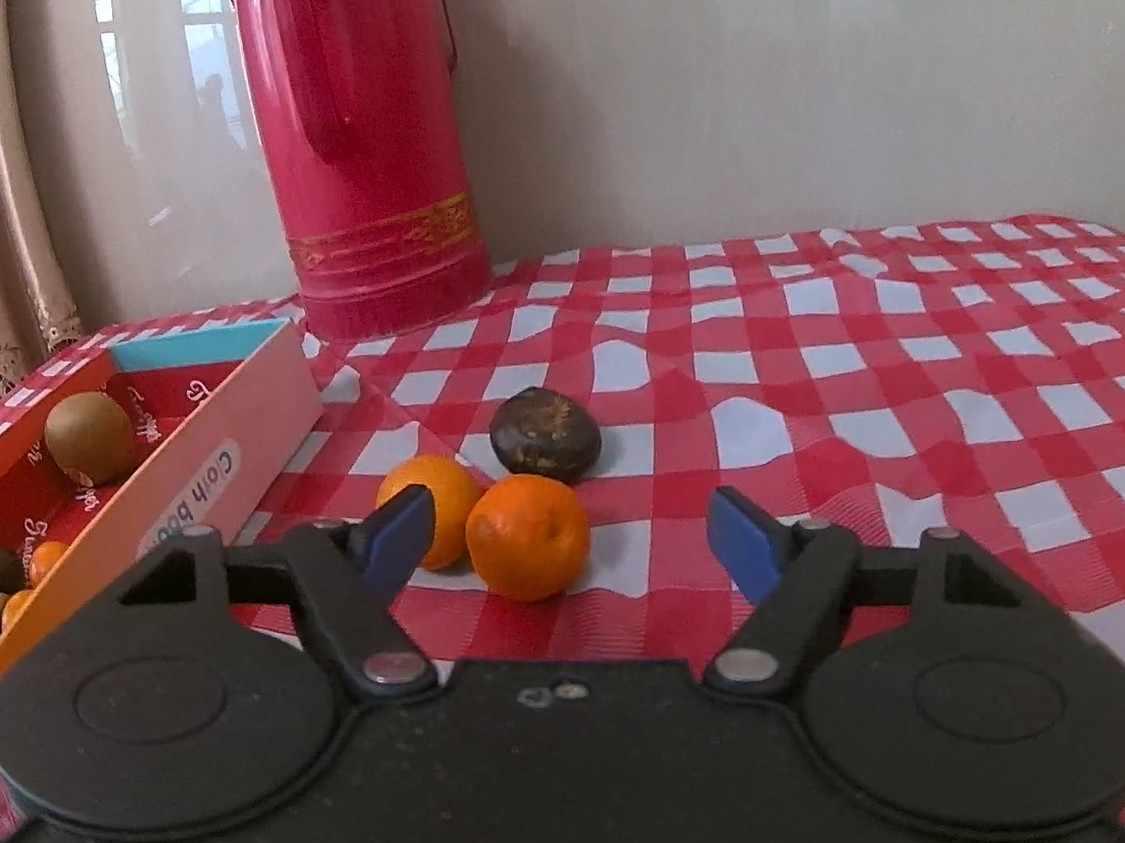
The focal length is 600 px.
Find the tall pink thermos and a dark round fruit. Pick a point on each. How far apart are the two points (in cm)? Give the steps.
Tall pink thermos: pixel (364, 132), depth: about 33.5 cm
Dark round fruit: pixel (544, 437), depth: about 22.1 cm
Difference in the image plane: about 20.5 cm
Depth difference = 33.5 - 22.1 = 11.4 cm
Total distance = sqrt(difference in the image plane^2 + depth difference^2) = sqrt(20.5^2 + 11.4^2) = 23.5 cm
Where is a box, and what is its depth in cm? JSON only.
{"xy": [212, 453], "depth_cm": 20.8}
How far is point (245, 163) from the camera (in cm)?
50.2
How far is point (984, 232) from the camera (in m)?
0.403
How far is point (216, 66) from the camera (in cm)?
45.9
